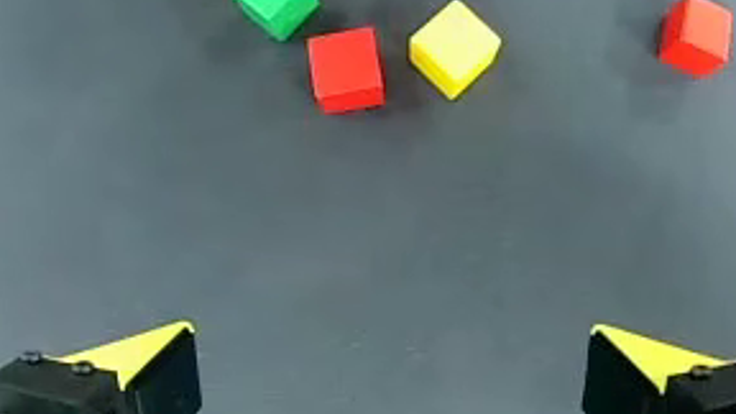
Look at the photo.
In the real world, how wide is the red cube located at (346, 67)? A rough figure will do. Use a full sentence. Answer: A grasp on the red cube located at (346, 67) requires a jaw opening of about 0.03 metres.
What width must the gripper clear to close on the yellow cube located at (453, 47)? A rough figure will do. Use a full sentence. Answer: The yellow cube located at (453, 47) is roughly 0.04 metres across.
